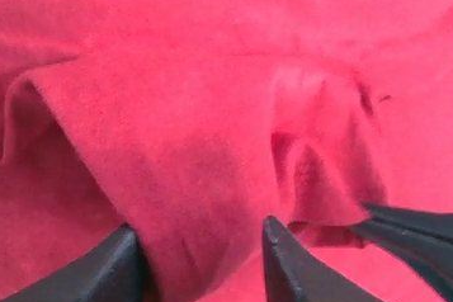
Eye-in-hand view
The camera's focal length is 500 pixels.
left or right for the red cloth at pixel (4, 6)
Left

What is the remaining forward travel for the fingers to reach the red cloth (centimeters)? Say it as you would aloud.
Eight centimetres

